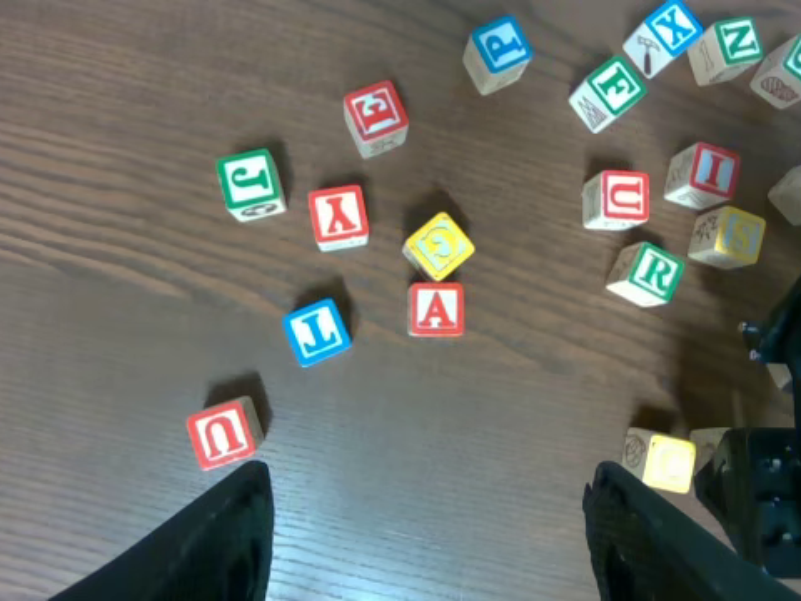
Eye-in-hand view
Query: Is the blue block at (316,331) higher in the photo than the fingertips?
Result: Yes.
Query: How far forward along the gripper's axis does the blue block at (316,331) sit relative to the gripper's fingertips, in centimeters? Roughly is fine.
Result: Roughly 19 centimeters.
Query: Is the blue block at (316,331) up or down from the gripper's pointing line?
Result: It's down.
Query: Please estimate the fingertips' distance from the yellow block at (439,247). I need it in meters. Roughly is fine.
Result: Roughly 0.23 meters.
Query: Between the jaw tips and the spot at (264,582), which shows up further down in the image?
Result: In the image, the spot at (264,582) appears further down.
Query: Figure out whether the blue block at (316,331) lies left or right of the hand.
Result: Left.
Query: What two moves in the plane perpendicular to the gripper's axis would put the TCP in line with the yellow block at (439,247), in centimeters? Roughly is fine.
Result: Right 1 centimeter, down 4 centimeters.
